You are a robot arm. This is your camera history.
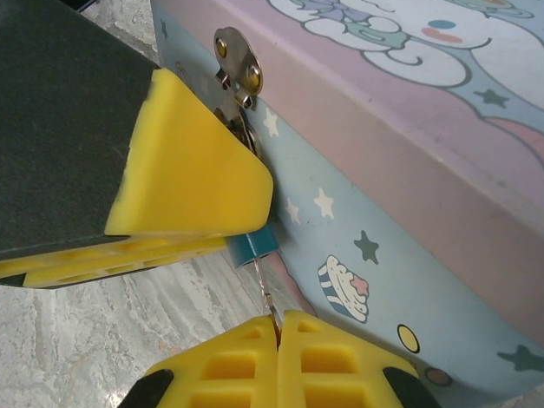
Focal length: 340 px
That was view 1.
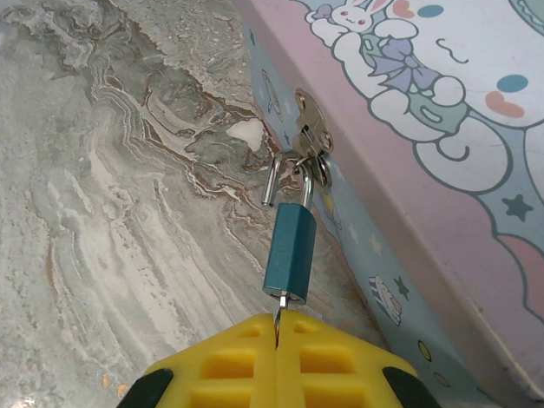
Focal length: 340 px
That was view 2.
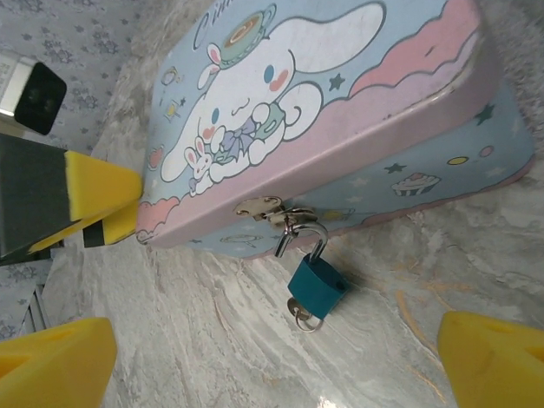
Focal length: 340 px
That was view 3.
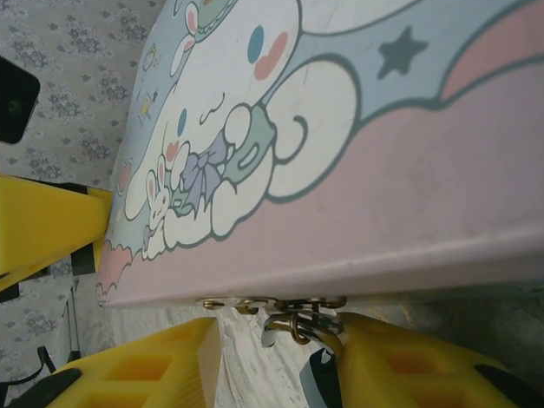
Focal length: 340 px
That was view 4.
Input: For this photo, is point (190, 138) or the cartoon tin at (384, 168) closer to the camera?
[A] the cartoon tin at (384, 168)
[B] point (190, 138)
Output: A
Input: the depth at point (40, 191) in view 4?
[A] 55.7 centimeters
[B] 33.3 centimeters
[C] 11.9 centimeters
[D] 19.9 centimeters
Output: C
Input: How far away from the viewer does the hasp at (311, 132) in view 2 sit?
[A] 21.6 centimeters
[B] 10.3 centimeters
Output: B
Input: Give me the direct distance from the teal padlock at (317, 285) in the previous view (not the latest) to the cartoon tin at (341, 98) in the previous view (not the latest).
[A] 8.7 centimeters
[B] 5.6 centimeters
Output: A
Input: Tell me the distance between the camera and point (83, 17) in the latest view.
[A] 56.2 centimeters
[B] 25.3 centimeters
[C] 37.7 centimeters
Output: A
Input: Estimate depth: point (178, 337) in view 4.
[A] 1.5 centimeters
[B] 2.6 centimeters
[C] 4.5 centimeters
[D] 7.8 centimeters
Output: D
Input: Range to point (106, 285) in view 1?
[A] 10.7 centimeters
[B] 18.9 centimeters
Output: B
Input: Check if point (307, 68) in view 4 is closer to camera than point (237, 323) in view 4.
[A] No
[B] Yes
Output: B
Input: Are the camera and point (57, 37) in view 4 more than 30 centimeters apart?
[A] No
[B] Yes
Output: B
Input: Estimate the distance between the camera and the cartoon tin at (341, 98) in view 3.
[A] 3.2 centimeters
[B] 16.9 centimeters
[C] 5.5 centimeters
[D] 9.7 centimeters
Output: D
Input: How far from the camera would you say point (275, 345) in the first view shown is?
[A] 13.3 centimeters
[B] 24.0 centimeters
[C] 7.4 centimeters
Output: C
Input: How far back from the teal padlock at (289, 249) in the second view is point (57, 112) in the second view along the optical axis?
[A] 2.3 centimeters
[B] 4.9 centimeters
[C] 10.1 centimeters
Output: C
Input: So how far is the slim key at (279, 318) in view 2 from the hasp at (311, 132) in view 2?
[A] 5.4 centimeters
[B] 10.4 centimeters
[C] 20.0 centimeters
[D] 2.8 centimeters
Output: A
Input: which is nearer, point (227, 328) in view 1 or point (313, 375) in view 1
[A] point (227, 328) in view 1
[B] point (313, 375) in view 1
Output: B
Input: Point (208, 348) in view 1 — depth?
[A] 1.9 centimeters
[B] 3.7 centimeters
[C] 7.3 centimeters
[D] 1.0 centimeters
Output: C
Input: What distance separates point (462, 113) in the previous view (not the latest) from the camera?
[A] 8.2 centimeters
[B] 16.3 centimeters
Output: A
